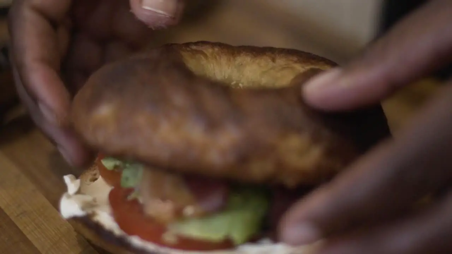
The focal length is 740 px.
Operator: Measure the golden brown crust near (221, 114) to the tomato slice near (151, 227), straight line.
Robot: 6cm
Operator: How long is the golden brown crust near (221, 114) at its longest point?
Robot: 10cm
